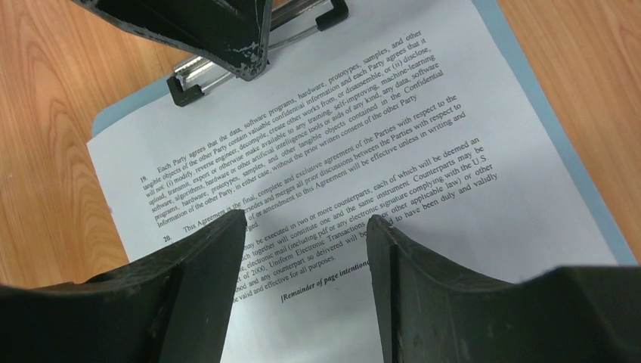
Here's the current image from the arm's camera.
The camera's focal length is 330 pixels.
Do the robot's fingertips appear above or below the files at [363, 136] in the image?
below

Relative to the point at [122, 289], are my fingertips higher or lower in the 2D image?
higher

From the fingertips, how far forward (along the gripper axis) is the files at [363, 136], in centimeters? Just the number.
3.3

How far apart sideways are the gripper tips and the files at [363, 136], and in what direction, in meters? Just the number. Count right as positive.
+0.028

